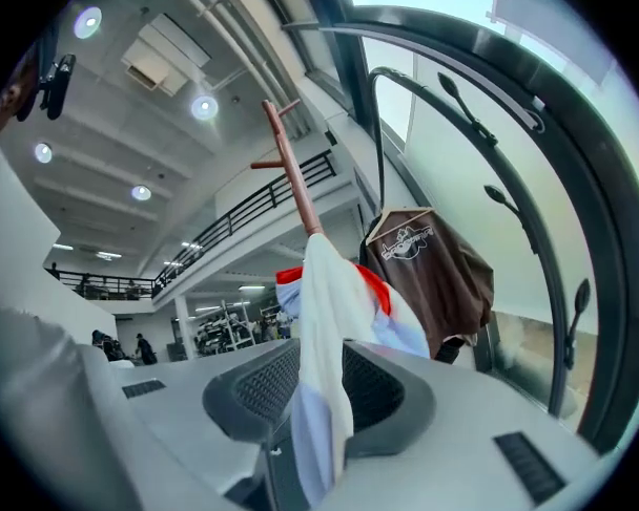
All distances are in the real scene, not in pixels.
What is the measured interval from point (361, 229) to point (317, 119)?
2.583m

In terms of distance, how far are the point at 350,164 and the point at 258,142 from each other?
347.3cm

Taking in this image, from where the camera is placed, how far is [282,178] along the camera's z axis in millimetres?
3110

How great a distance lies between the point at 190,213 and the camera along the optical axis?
416.2 cm

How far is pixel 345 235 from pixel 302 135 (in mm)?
2806

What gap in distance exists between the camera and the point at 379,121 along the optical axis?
39.9 centimetres

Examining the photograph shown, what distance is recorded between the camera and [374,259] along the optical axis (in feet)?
2.654

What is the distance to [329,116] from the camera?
147.6 centimetres

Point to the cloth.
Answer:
[326, 333]

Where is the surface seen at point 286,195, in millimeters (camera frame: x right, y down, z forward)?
(-655, -1193, 3027)

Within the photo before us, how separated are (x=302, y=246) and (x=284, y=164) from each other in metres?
3.878

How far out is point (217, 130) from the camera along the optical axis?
3.193m

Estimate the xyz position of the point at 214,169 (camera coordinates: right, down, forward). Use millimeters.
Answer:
(-3097, -2596, 3927)

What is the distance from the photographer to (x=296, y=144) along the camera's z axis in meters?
3.305

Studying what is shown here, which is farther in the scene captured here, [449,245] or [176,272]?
[176,272]

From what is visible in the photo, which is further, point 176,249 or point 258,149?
point 176,249

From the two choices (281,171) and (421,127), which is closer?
(421,127)

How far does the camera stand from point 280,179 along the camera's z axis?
312.6 cm
